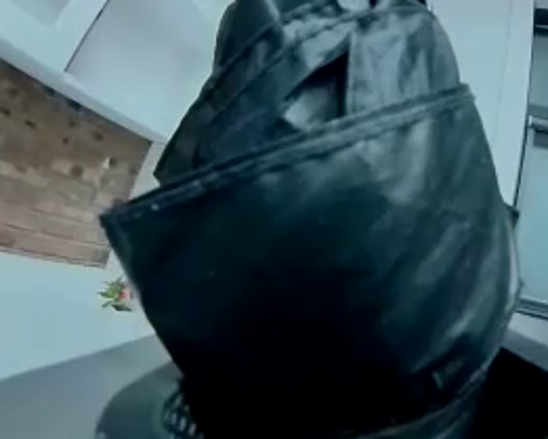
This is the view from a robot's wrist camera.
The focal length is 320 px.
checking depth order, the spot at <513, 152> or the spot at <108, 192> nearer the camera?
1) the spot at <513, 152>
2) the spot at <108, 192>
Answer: 1) the spot at <513, 152>
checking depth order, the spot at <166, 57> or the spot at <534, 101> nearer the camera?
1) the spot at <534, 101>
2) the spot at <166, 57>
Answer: 2) the spot at <166, 57>
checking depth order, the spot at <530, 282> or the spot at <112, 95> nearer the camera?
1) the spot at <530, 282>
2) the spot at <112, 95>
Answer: 2) the spot at <112, 95>
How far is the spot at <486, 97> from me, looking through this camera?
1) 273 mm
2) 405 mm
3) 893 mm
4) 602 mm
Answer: 3) 893 mm
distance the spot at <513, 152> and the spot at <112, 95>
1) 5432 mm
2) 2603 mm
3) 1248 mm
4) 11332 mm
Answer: 3) 1248 mm
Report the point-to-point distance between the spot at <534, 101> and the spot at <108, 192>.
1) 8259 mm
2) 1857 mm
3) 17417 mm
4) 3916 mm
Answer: 2) 1857 mm
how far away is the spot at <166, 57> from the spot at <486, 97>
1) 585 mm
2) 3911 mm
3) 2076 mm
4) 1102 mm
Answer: 4) 1102 mm
